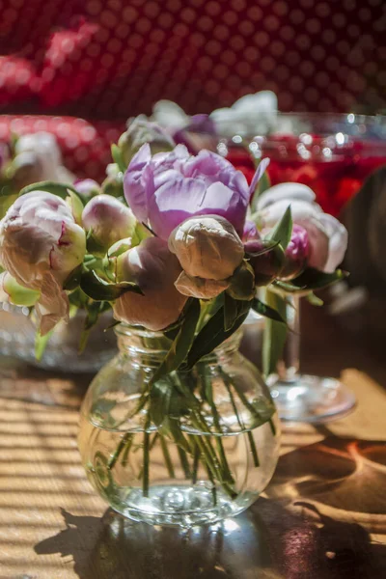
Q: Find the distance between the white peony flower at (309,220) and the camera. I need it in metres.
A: 0.846m.
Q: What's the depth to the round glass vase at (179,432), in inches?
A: 32.6in.
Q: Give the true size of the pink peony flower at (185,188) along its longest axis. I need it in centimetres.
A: 8.2cm.
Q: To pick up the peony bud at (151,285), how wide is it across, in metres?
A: 0.044m.
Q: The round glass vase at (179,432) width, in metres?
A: 0.140m.
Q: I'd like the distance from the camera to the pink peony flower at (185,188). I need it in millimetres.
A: 759mm.
